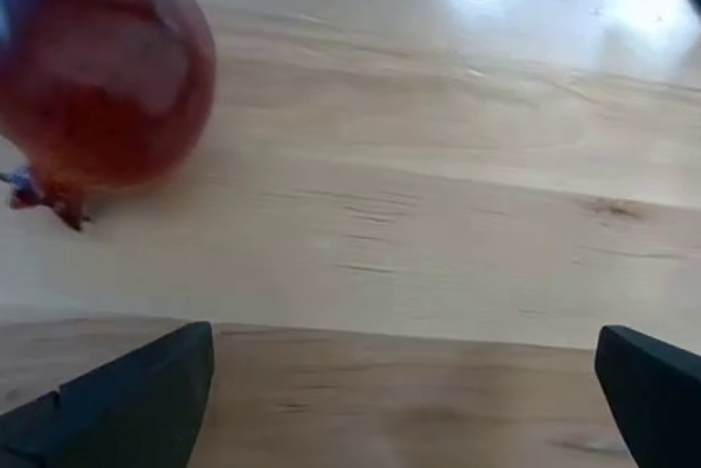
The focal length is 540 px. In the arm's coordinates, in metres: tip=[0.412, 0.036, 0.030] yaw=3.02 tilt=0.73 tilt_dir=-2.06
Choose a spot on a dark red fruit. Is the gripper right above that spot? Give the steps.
Dark red fruit: pixel (86, 38)
Going straight down, the gripper lands at: (373, 360)
Offset right in the picture ≈ -0.066 m
Offset up in the picture ≈ 0.050 m
Picture right, in the arm's axes = (cos(yaw), sin(yaw)) = (cos(3.02), sin(3.02)) = (-0.993, 0.121)
Picture up, in the arm's axes = (-sin(yaw), cos(yaw)) = (-0.121, -0.993)
Move = offset right * picture right + offset up * picture up = -0.066 * (-0.993, 0.121) + 0.050 * (-0.121, -0.993) = (0.059, -0.058) m
Goal = tip + move = (0.412, 0.036) + (0.059, -0.058) = (0.471, -0.022) m
Length of the move = sqrt(0.059^2 + (-0.058)^2) = 0.083 m
Lined up (within 0.02 m)? 0.083 >= 0.02, so no
